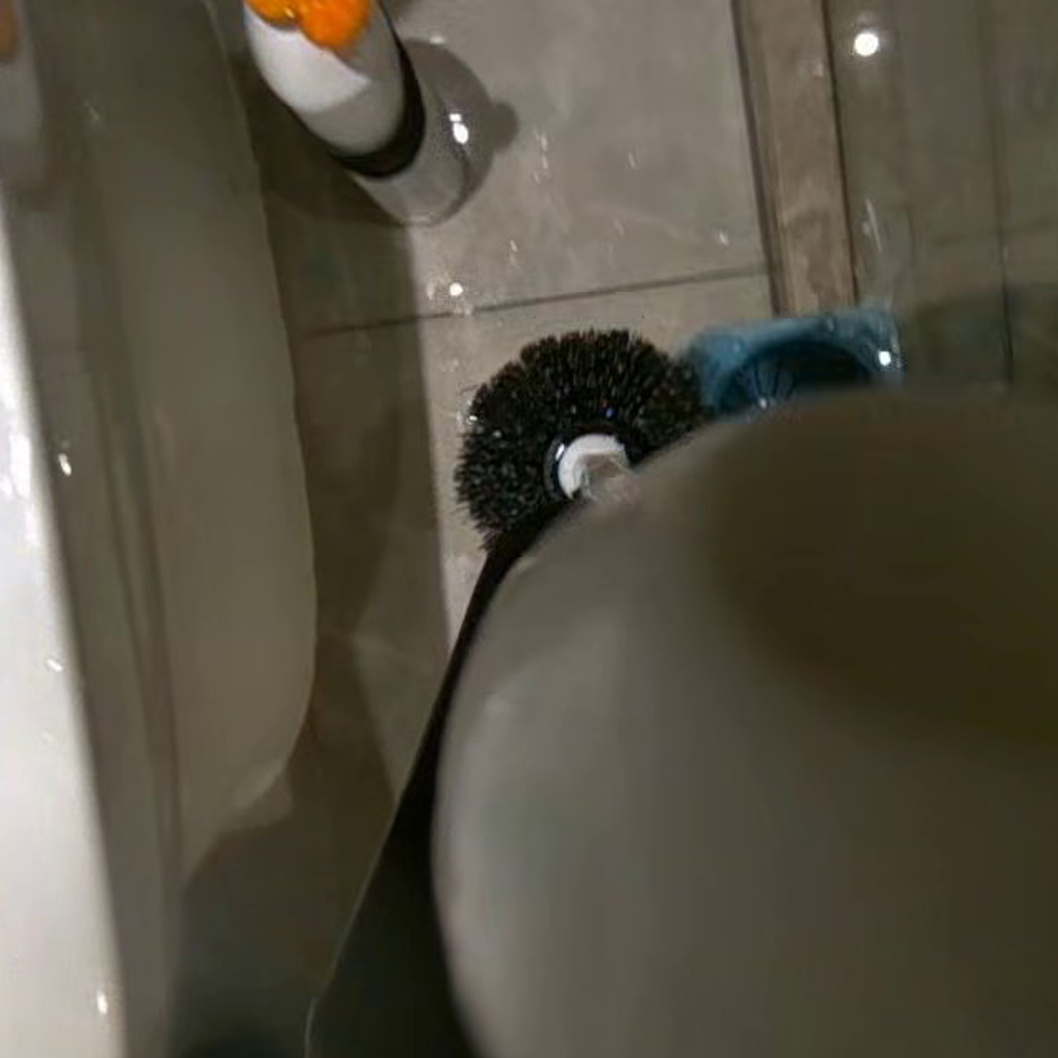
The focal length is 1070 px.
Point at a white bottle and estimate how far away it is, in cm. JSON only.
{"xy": [355, 93], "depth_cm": 44.0}
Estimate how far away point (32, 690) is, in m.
0.284
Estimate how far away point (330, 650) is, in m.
0.706
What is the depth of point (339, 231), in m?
0.665
